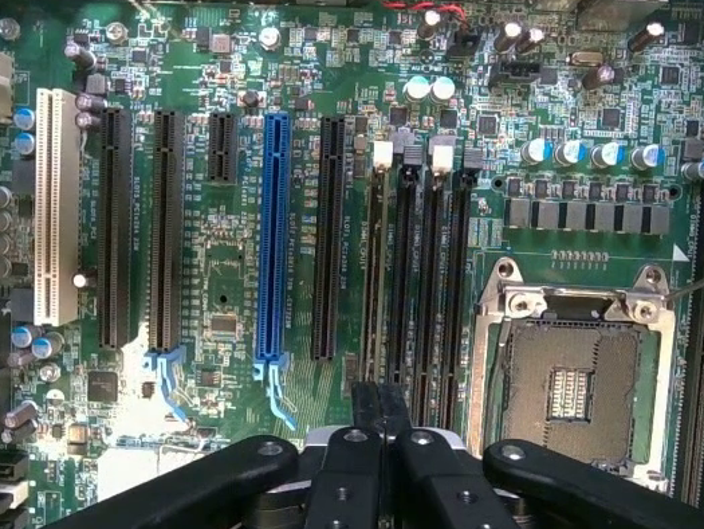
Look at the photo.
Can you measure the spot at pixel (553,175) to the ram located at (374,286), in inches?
approx. 3.1 in
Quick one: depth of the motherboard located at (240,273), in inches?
approx. 7.9 in
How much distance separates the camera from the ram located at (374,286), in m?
approx. 0.200 m
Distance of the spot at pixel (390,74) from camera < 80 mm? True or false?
false
